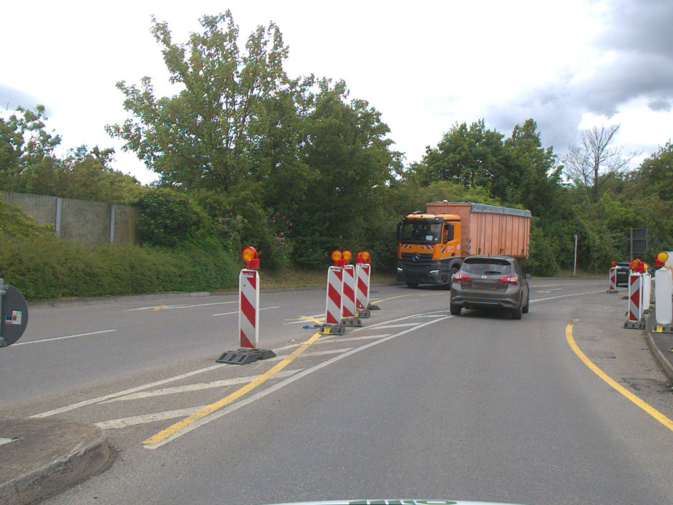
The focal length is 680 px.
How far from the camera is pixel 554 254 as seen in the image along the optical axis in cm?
4723

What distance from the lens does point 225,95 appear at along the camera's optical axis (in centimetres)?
2940

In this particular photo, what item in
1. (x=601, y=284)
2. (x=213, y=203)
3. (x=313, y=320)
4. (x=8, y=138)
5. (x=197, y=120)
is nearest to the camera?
(x=313, y=320)

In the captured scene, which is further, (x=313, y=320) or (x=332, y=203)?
(x=332, y=203)

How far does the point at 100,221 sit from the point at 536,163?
35893 millimetres

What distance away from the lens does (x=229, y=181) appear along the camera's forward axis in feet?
92.9

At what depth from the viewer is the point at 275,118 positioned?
27.3m

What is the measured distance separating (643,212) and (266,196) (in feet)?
126

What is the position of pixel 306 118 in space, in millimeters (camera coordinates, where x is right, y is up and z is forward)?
(-1314, 5570, 29745)

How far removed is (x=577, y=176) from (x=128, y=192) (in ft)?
132

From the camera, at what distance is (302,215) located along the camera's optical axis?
29.5 meters

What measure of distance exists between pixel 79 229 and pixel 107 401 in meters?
14.3

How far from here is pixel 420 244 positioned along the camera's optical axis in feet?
98.9

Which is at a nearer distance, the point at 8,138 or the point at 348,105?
the point at 8,138

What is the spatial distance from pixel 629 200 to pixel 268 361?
5324cm

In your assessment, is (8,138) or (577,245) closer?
(8,138)

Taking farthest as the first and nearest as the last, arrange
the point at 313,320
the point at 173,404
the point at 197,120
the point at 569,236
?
the point at 569,236 → the point at 197,120 → the point at 313,320 → the point at 173,404

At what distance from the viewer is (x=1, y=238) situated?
16.3 m

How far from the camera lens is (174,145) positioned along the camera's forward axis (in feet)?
84.9

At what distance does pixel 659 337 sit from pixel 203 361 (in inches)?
310

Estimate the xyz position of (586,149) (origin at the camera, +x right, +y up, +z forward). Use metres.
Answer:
(22.60, 8.89, 60.41)

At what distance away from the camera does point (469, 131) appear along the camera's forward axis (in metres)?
52.7

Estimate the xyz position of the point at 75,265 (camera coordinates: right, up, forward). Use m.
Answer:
(-6.62, -0.31, 17.54)
